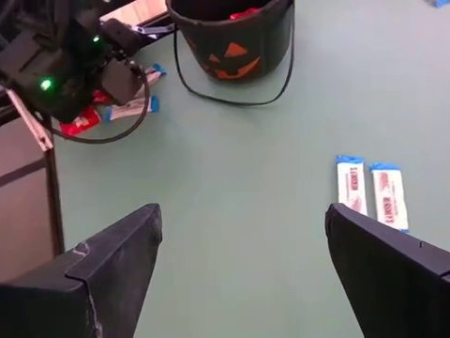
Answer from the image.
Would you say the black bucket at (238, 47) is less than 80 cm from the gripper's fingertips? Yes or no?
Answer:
yes
